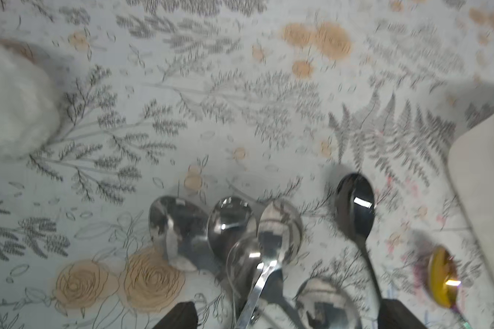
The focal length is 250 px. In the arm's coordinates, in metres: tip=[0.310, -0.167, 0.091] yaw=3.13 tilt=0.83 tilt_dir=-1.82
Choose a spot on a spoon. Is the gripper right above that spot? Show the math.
Spoon: at (443, 280)
Going straight down, the gripper lands at: (255, 289)
Error right in the picture ~ 0.150 m
Error up in the picture ~ 0.003 m
Picture right, in the arm's axes = (cos(yaw), sin(yaw)) = (cos(3.13), sin(3.13)) = (-1.000, 0.012)
Picture up, in the arm's axes = (-sin(yaw), cos(yaw)) = (-0.012, -1.000)
Move = error right * picture right + error up * picture up = 0.150 * (-1.000, 0.012) + 0.003 * (-0.012, -1.000) = (-0.150, -0.001) m
New position = tip + move = (0.310, -0.167) + (-0.150, -0.001) = (0.160, -0.168) m
Distance to move = sqrt((-0.150)**2 + (-0.001)**2) = 0.150 m
Lined up (within 0.02 m)? 0.150 >= 0.02, so no
